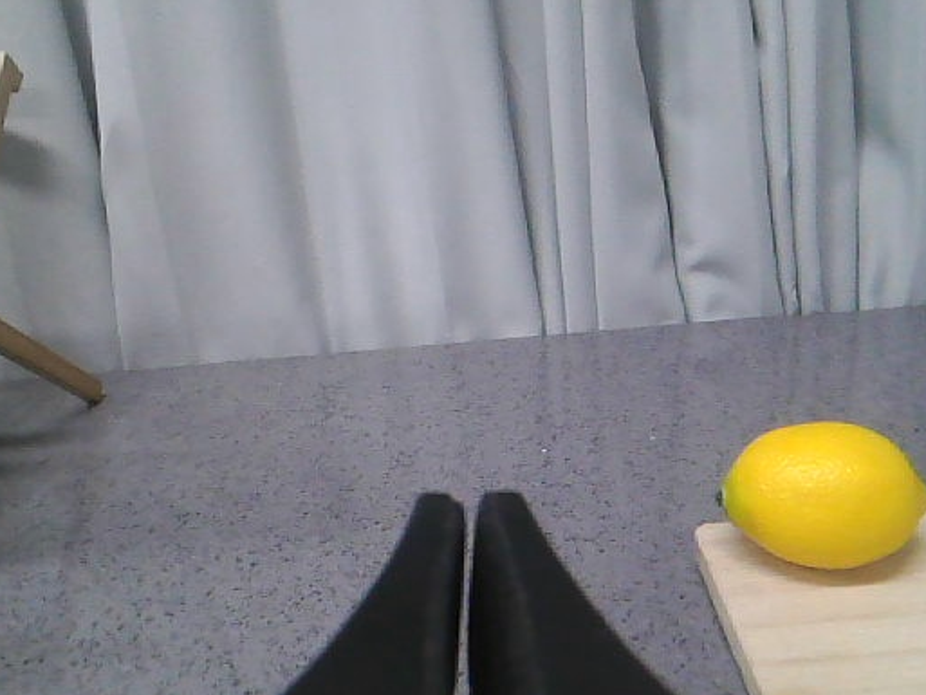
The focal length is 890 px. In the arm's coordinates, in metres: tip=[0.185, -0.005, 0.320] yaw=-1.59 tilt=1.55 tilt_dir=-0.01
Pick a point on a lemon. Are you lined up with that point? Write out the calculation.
Lemon: pixel (824, 493)
Going straight down, the gripper lands: below the image
Gap right in the image ≈ 0.147 m
Gap up in the image ≈ 0.232 m
Image right, in the arm's axes = (cos(yaw), sin(yaw)) = (cos(-1.59), sin(-1.59)) = (-0.019, -1.000)
Image up, in the arm's axes = (-sin(yaw), cos(yaw)) = (1.000, -0.019)
Move = gap right * image right + gap up * image up = 0.147 * (-0.019, -1.000) + 0.232 * (1.000, -0.019) = (0.229, -0.151) m
New position = tip + move = (0.185, -0.005) + (0.229, -0.151) = (0.414, -0.156) m
Distance to move = sqrt(0.229^2 + (-0.151)^2) = 0.274 m
Lined up (within 0.02 m)? 0.274 >= 0.02, so no
